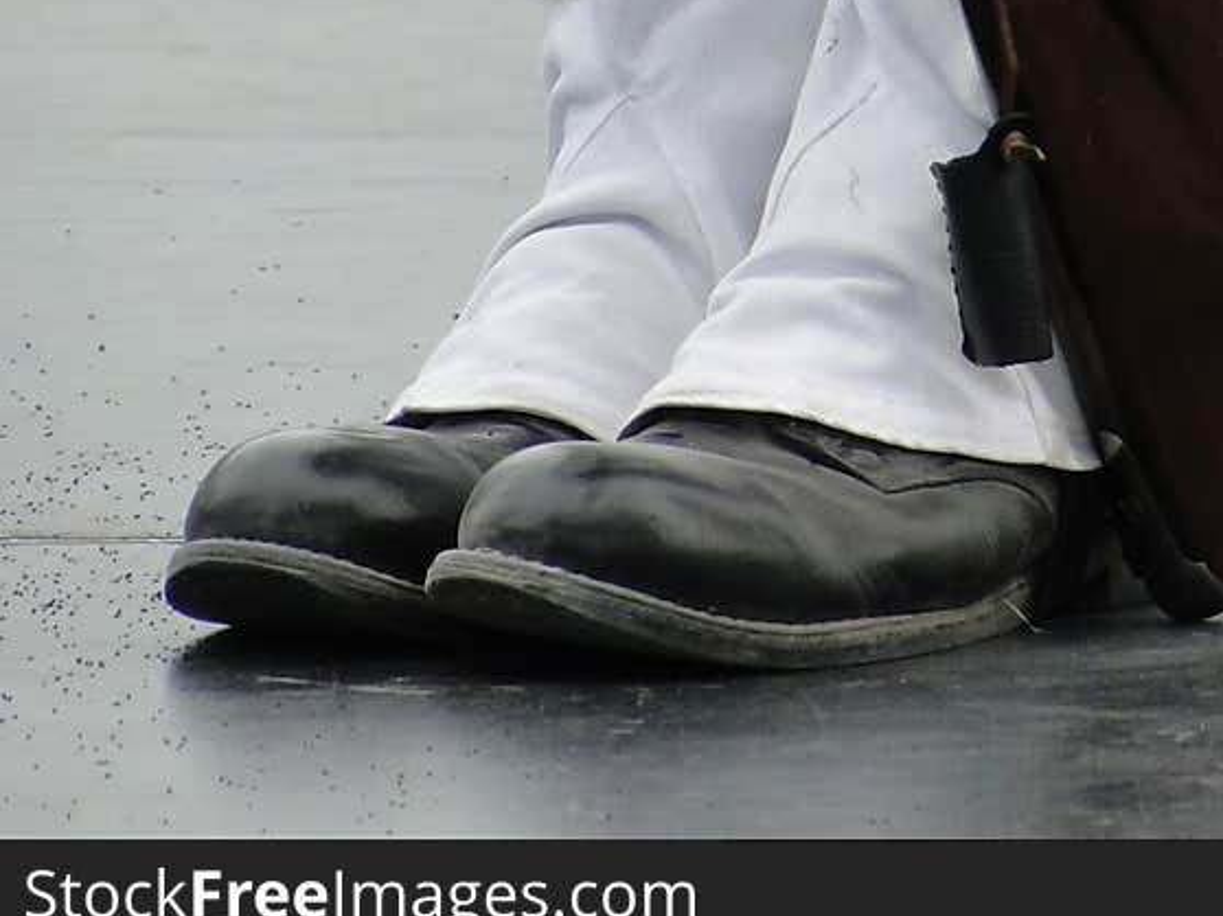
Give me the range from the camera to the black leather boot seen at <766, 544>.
roughly 2.22 meters

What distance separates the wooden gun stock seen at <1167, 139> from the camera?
roughly 2.26 meters

